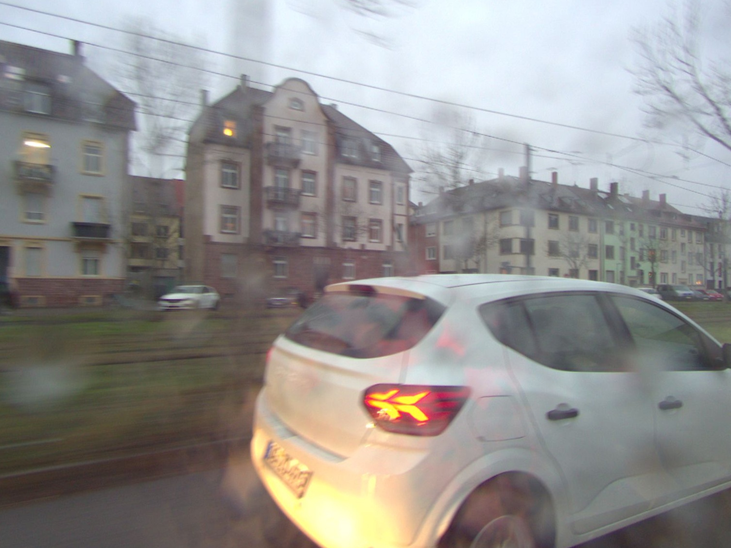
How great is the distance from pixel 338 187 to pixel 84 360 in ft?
118

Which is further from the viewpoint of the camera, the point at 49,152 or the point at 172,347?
the point at 49,152

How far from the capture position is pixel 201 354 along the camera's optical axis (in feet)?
28.1

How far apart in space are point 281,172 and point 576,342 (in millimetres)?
38730

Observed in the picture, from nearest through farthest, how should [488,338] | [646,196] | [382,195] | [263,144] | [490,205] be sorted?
1. [488,338]
2. [263,144]
3. [646,196]
4. [382,195]
5. [490,205]

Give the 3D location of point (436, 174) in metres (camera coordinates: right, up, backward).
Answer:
(3.20, 4.31, -21.69)

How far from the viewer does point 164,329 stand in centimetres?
1265

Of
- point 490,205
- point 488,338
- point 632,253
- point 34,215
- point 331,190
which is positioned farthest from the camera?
point 632,253

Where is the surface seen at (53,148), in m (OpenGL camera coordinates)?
(-20.58, 7.97, -31.06)

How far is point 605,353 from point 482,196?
21.1 metres

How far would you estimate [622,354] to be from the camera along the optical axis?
262 centimetres

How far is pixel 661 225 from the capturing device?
2790 inches

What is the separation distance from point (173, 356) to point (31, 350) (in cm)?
299

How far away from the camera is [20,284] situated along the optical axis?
29988mm

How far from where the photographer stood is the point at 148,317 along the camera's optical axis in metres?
14.9

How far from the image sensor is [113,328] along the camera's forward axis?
498 inches

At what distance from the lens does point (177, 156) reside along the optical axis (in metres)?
15.0

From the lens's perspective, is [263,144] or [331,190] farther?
[331,190]

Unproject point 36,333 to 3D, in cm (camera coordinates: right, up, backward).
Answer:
(-807, -141, -1154)

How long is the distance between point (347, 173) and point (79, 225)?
2155 centimetres

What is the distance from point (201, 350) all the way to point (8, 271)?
30418 millimetres

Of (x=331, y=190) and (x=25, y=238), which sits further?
(x=331, y=190)

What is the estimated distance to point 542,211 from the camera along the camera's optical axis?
186 ft
